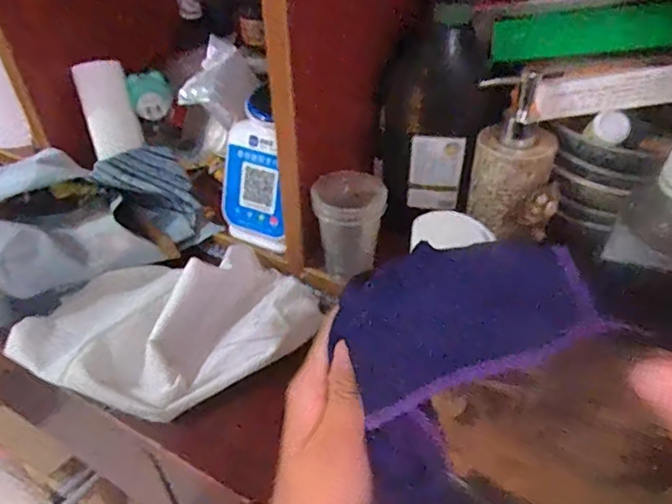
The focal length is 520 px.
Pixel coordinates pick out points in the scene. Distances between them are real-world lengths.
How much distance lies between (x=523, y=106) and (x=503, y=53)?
0.07 m

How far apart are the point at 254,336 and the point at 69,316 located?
0.629 ft

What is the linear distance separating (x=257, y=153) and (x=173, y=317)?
0.19 meters

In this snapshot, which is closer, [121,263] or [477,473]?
[477,473]

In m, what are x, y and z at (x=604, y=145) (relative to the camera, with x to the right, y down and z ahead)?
(0.225, -0.090, 0.429)

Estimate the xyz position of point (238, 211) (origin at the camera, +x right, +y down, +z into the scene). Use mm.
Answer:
(-103, -43, 552)

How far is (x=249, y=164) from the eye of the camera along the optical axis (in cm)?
52.5

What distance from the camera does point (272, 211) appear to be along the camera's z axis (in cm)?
52.9

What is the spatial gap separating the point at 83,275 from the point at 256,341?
0.20 meters

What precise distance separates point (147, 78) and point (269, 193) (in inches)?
10.81

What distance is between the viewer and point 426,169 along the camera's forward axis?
492 millimetres

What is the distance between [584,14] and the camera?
42.9 centimetres

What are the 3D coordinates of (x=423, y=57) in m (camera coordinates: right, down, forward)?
(0.077, -0.171, 0.456)

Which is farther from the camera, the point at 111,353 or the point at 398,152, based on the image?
the point at 398,152

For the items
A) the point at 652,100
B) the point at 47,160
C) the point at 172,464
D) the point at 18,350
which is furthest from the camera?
the point at 172,464

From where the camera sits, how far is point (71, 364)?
16.49 inches

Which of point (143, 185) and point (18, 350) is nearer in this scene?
point (18, 350)

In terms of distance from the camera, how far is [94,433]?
1397 mm

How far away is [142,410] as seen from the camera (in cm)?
41.2

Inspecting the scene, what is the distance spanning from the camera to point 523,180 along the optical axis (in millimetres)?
437

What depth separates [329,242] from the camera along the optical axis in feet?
1.55

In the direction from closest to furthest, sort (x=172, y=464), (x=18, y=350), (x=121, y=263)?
(x=18, y=350)
(x=121, y=263)
(x=172, y=464)

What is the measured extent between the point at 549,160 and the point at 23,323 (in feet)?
1.60
